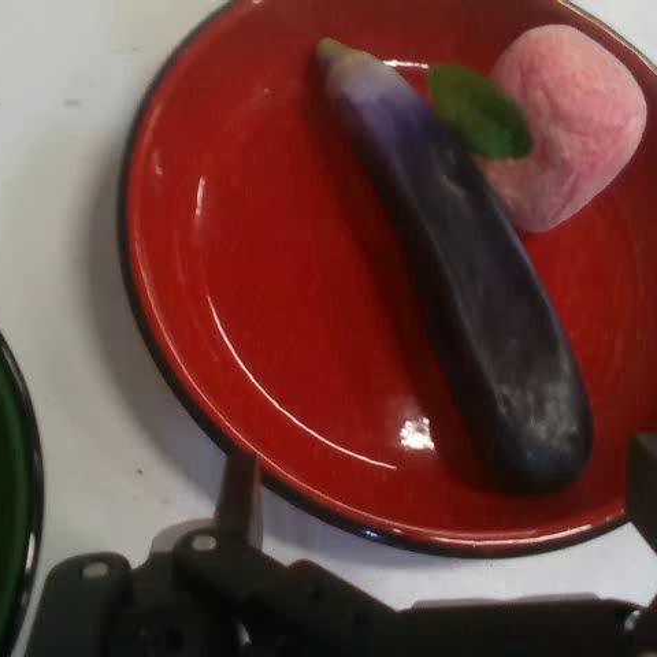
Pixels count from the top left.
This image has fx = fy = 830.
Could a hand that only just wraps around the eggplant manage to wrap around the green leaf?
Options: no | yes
yes

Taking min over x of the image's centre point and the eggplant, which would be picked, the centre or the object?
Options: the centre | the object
the centre

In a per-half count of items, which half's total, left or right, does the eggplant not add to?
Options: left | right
left

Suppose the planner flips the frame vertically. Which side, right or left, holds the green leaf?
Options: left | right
right

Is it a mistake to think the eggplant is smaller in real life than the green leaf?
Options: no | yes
yes

